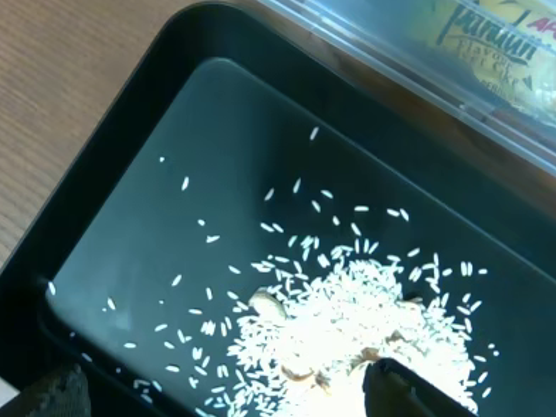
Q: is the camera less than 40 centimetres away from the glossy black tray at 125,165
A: yes
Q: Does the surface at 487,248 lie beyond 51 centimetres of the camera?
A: no
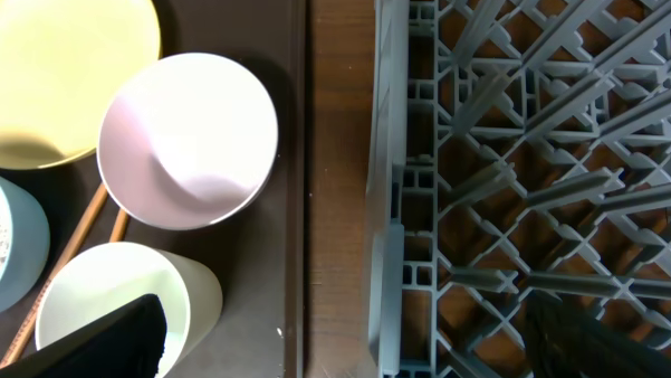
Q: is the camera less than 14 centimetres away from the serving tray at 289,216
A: no
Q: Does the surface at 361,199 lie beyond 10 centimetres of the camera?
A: yes
